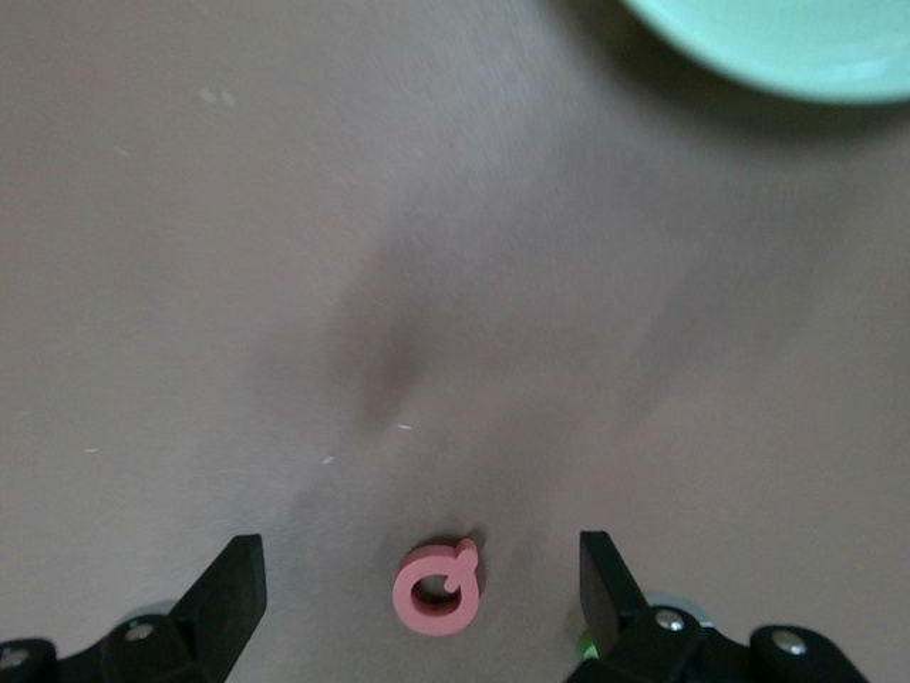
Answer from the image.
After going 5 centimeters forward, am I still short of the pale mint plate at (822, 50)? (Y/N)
N.
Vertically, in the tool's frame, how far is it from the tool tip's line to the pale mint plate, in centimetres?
Up by 15.2 centimeters.
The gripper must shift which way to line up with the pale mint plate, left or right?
Right.
